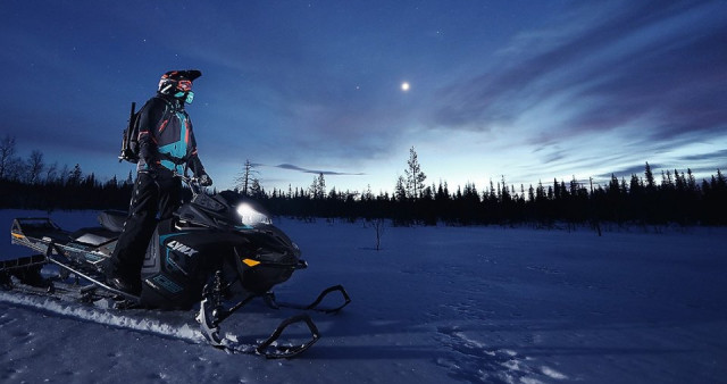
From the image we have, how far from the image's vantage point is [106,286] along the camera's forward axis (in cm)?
296

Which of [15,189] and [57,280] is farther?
[15,189]

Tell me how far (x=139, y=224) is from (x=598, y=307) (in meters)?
5.47

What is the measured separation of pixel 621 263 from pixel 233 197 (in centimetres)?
1094

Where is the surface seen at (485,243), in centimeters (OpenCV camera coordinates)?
(532, 225, 1373)

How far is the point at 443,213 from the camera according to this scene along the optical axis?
159 feet

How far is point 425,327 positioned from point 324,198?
70.4m

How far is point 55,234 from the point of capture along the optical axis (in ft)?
12.4

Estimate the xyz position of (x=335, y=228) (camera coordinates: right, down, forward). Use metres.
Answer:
(-2.33, 3.09, 26.36)

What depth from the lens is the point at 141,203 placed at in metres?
2.92

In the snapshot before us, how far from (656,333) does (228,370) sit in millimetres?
4047

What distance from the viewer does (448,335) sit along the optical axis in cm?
294

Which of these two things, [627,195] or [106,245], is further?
[627,195]

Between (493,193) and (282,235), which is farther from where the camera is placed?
(493,193)

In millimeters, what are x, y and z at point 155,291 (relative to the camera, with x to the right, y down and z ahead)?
(-1807, 861, 2732)

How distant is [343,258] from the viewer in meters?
8.49

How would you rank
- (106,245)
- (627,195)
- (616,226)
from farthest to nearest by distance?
1. (627,195)
2. (616,226)
3. (106,245)

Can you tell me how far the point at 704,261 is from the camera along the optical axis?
1013cm

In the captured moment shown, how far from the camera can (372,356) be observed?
2.44m

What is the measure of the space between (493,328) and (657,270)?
766 centimetres

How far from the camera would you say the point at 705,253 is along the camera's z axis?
1240 cm

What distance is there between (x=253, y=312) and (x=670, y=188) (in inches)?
2808

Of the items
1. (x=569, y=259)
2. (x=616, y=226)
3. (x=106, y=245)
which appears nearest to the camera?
(x=106, y=245)
